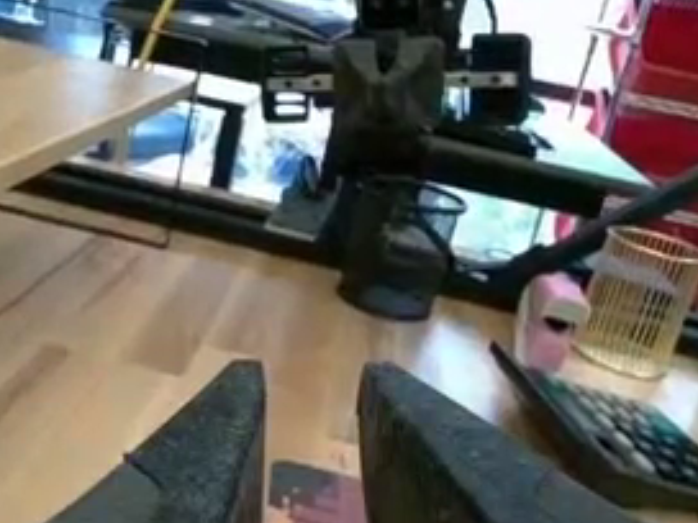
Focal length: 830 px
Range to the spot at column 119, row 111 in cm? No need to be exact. Around 50 centimeters.
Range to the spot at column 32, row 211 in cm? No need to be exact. Around 74 centimeters.
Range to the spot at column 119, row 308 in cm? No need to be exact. Around 58 centimeters.
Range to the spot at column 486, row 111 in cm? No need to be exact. Around 60 centimeters.
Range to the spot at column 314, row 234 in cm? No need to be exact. Around 79 centimeters.
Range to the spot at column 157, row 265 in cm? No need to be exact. Around 68 centimeters.
